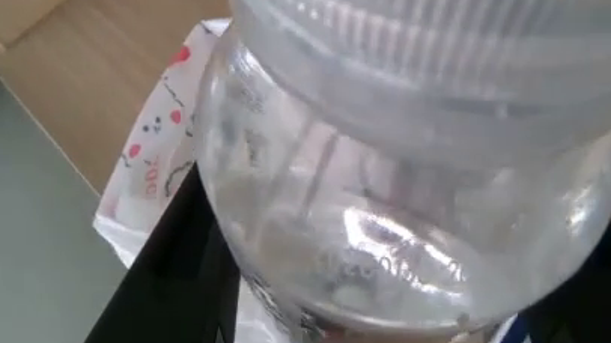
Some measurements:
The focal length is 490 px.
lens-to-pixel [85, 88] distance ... 21 in.
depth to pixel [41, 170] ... 56 in.
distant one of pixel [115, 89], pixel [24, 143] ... Pixel [24, 143].
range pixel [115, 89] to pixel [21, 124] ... 47 in.
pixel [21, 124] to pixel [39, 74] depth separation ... 38 in.
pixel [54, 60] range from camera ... 22 in.
